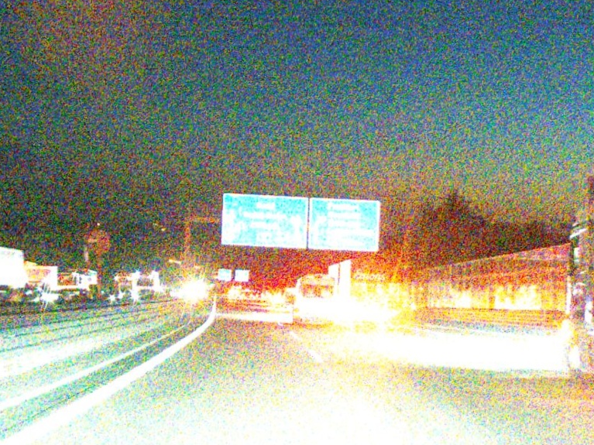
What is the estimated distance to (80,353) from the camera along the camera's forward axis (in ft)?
91.4

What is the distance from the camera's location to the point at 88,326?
87.9ft

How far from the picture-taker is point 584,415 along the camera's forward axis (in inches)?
650

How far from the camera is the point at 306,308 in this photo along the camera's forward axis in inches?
2516

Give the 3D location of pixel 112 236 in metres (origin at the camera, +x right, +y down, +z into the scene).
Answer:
(-5.85, 0.44, 39.95)

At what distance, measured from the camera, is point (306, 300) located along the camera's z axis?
64.0m

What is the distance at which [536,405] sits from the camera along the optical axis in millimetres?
18142

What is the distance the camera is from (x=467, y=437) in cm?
1370

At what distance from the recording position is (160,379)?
74.1 feet

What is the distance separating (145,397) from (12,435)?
5.36m

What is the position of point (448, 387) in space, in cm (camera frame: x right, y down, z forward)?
(265, 274, 2164)

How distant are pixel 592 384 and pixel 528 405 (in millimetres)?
5328

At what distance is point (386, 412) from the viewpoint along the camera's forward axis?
16765 millimetres

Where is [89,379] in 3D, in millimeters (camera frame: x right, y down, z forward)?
(-3689, 2664, 22264)

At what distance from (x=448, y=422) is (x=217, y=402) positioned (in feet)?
13.3
